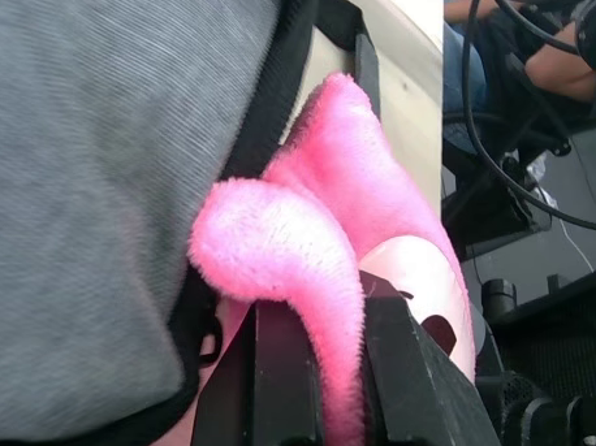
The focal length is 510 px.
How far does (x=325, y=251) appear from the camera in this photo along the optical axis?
7.2cm

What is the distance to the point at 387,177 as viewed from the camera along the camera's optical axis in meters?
0.117

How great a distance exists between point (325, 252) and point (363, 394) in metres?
0.020

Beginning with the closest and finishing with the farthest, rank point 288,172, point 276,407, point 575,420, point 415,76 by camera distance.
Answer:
1. point 276,407
2. point 288,172
3. point 575,420
4. point 415,76

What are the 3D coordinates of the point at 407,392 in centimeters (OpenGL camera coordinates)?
(1.3, -2.0, -6.0)

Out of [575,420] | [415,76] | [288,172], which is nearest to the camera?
[288,172]

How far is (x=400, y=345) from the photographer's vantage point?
0.218 feet

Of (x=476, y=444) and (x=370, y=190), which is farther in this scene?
(x=370, y=190)

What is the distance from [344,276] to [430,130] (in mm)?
274

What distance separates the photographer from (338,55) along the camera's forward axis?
295mm

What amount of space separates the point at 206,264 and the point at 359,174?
5.4 cm

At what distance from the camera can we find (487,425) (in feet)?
0.209

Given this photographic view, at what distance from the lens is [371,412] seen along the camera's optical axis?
5.9 centimetres

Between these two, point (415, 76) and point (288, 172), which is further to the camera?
point (415, 76)

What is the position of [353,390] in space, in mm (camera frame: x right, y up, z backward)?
(7, -21, -64)

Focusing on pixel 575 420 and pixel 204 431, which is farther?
pixel 575 420

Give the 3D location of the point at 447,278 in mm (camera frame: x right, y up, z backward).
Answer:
(32, -12, -113)

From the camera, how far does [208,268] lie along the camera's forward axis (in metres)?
0.071

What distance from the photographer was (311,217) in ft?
0.244

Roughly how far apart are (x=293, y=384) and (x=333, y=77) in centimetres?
8.5

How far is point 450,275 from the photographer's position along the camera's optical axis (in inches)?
4.51

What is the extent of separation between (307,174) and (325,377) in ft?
0.189
